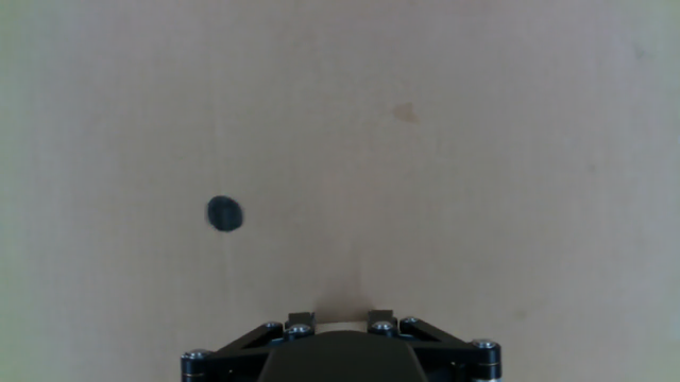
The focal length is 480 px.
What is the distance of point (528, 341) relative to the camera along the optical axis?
249mm

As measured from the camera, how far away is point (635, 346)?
0.812ft

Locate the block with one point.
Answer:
(342, 326)

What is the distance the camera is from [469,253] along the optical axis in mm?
248

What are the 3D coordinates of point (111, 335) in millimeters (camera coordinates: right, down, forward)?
(-122, 72, 253)

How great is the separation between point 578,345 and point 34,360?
28.5 centimetres

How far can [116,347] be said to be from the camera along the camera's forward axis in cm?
25.3

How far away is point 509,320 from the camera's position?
0.25 m

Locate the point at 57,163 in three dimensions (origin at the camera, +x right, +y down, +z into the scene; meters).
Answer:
(-0.148, -0.018, 0.249)

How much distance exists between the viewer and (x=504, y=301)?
0.815ft

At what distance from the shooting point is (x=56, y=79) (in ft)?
0.81

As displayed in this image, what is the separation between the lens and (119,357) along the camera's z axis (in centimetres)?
25.3

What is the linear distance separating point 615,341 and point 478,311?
0.07 metres

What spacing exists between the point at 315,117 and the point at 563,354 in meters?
0.18
